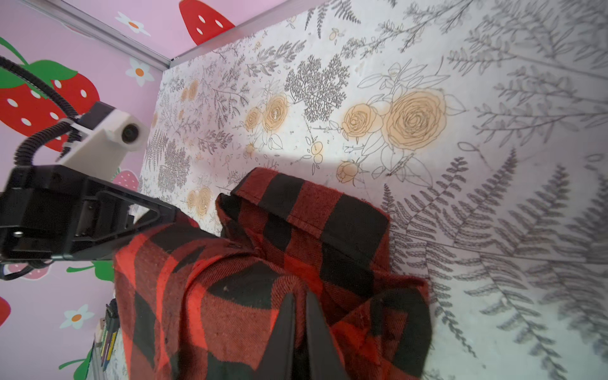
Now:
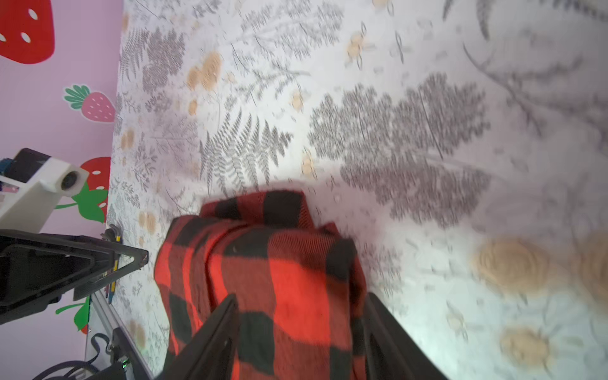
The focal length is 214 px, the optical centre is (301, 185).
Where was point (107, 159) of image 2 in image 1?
hidden
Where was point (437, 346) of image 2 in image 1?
out of view
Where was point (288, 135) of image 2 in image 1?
hidden
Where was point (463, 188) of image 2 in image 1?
out of view
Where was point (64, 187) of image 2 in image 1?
moved
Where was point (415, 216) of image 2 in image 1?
out of view
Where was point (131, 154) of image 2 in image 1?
hidden
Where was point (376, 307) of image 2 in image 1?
on the gripper
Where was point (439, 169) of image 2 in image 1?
out of view
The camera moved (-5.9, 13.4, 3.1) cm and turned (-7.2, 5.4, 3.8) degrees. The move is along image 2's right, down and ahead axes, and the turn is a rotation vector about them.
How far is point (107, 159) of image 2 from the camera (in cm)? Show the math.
Match in image 1: hidden, so can't triangulate
Depth by eye ≈ 54.4 cm
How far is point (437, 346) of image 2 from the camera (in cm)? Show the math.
Match in image 1: out of view, so can't triangulate
Depth by eye ≈ 13.3 cm
